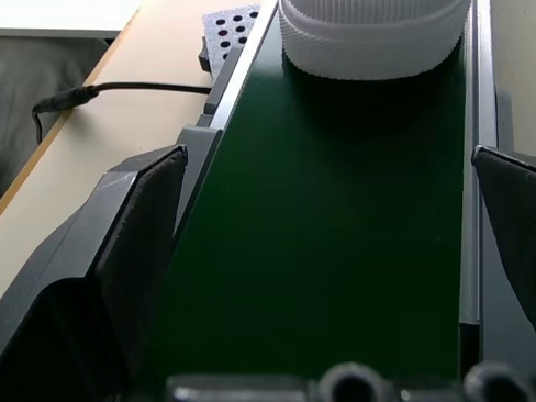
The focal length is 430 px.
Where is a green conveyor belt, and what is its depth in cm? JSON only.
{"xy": [347, 221], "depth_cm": 12.5}
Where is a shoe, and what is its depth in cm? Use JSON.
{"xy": [375, 1], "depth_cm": 13.5}
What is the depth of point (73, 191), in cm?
21.5
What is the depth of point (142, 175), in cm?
7.8
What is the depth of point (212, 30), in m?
0.23
